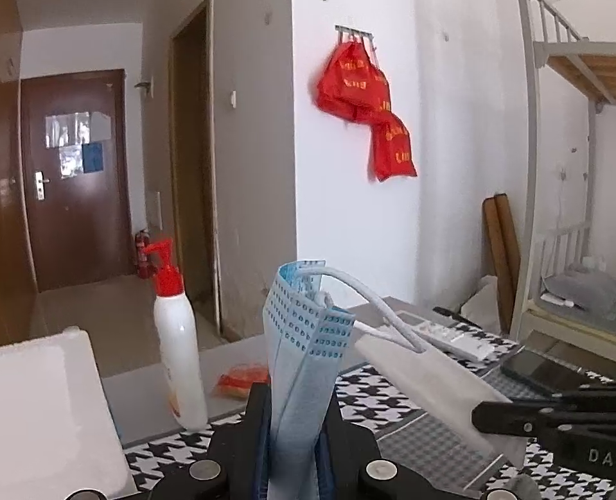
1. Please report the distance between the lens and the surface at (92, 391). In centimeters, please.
17.3 centimeters.
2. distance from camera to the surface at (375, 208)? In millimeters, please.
1720 millimeters.
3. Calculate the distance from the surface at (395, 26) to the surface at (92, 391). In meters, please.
1.913 meters.
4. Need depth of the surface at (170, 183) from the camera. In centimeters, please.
279.4 centimeters.
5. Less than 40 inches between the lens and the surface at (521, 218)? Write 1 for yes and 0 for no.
0
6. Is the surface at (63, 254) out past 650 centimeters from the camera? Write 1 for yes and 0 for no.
0
